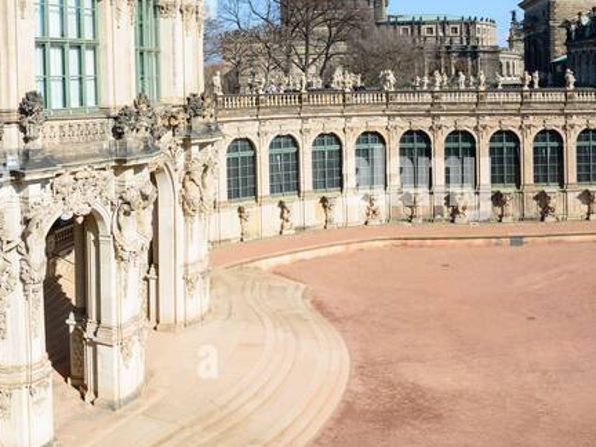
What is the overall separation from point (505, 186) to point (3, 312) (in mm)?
45392

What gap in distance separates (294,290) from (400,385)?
12.9 meters

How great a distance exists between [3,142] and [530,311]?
24.3m

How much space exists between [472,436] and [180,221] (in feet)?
45.1

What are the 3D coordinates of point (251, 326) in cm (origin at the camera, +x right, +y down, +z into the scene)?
(-154, 359, 3570)

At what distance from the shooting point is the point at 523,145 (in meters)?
63.3

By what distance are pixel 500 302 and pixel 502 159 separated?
23298mm

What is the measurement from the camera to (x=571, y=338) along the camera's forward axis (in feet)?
118

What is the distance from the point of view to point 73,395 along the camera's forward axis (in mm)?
27378

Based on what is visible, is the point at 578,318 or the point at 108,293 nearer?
the point at 108,293

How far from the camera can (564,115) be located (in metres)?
63.7

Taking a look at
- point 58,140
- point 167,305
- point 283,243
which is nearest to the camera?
point 58,140

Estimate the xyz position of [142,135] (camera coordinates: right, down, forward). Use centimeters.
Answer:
(-402, -230, 2756)

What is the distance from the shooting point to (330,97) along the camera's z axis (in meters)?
59.8

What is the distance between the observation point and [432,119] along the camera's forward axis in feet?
203

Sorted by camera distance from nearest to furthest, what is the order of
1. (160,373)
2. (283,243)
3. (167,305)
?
1. (160,373)
2. (167,305)
3. (283,243)

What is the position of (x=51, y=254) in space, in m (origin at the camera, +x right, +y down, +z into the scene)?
(-8.97, 1.18, 38.87)

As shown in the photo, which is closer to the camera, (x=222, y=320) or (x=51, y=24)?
(x=51, y=24)

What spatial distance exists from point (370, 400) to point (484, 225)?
34084 millimetres

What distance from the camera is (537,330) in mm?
37117

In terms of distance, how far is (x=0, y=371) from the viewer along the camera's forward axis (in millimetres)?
22802

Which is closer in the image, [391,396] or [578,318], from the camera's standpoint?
[391,396]

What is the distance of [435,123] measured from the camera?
6204 cm
